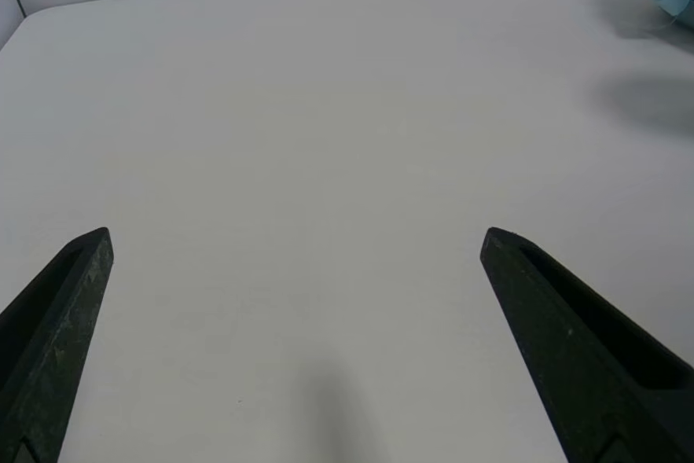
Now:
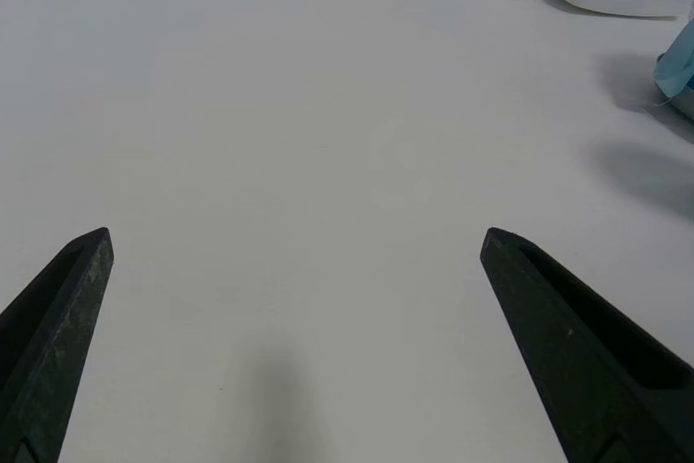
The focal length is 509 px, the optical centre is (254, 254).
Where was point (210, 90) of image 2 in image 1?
[201, 104]
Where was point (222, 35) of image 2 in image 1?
[205, 47]
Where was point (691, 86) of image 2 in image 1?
out of view
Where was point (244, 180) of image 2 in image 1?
[247, 188]
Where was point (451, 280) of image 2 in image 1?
[468, 250]
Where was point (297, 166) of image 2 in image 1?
[297, 164]
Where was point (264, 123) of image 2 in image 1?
[258, 127]
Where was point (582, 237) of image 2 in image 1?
[598, 181]
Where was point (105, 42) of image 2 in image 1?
[94, 78]
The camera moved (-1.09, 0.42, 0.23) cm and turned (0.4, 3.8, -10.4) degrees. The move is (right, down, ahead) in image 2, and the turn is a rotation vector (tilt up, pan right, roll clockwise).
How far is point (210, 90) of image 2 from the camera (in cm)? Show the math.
In image 1: (201, 104)
Lens distortion: small
Without the rotation = (201, 104) rotated by (-0.4, -3.8, 10.4) degrees = (195, 97)
Disparity in x = 195 - 210 = -15 px
Pixels from centre = 195 - 254 = -59 px
Depth = (focal length × move right - pixels from centre × move ahead) / disparity = (509 × (-1.09) - (-59) × 0.23) / (-15) = (-554.81 - (-13.57)) / (-15) = -541.24 / (-15) = 36.1 cm
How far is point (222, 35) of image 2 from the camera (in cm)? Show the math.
In image 1: (205, 47)
Lens distortion: small
Without the rotation = (205, 47) rotated by (-0.4, -3.8, 10.4) degrees = (209, 41)
Disparity in x = 209 - 222 = -13 px
Pixels from centre = 209 - 254 = -45 px
Depth = (focal length × move right - pixels from centre × move ahead) / disparity = (509 × (-1.09) - (-45) × 0.23) / (-13) = (-554.81 - (-10.35)) / (-13) = -544.46 / (-13) = 41.9 cm
